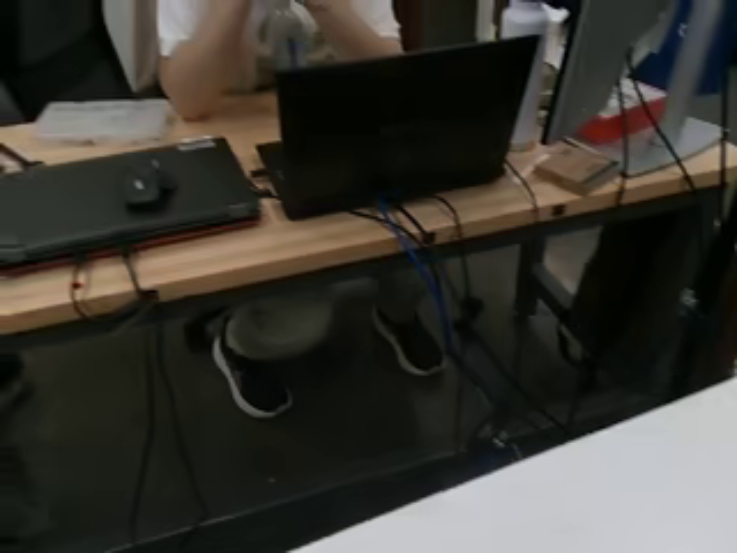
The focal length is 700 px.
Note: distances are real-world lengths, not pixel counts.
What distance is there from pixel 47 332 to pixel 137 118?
1.646 ft

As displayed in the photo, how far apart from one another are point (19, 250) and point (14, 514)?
0.812 m

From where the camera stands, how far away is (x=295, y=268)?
36.84 inches

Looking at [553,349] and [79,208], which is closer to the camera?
[79,208]

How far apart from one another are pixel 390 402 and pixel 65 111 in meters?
0.924

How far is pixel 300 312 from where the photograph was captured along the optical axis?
4.397 feet

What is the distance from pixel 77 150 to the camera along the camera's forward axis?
1.165 m

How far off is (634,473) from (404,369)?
116.4cm

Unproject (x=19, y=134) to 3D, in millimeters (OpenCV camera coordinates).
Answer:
(-602, -243, 1206)

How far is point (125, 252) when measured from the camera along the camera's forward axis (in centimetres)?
91.8

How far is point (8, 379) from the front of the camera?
1.691 m

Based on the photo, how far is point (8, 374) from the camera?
1.696m

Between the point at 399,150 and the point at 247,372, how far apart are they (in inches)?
33.21

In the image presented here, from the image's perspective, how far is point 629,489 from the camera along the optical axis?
566mm

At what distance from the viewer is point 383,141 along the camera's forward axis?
93.4 centimetres

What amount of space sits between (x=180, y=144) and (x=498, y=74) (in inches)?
19.87

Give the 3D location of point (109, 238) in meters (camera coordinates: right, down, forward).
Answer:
(-0.341, -0.050, 0.916)

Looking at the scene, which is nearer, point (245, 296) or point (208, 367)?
point (245, 296)

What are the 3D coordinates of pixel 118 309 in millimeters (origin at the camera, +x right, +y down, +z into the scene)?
(-316, 42, 879)

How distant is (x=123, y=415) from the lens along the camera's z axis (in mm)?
1640

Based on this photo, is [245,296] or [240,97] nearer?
[245,296]
